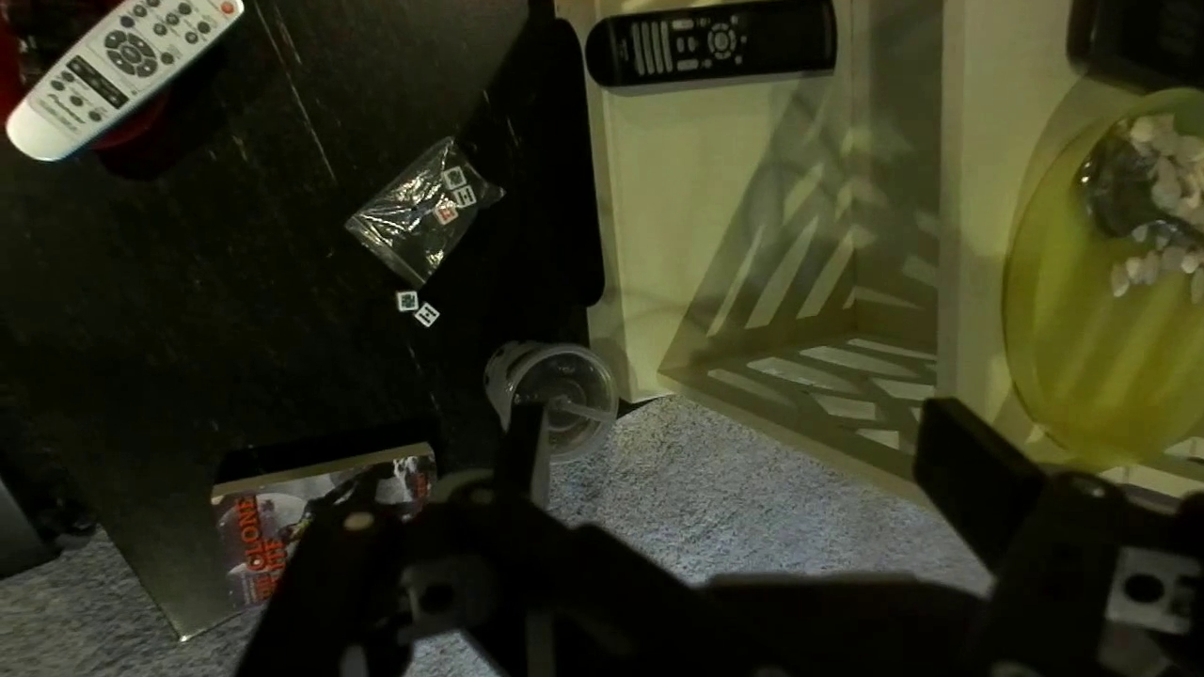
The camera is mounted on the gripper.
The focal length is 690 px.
Tell me: the red bowl @ 144,116 or the glossy yellow-green plate @ 1105,354, which is nearer the camera?

The glossy yellow-green plate

From the image, estimate how long the plastic bag @ 411,224 really is.

0.113 meters

Planning a pinch grasp on the plastic bag @ 411,224: how wide is it?

0.074 meters

Give the depth of the white remote @ 144,43 relative to the camera.

0.434 meters

In the actual world, the plastic bag @ 411,224 is how far from the white remote @ 144,43?

0.222 meters

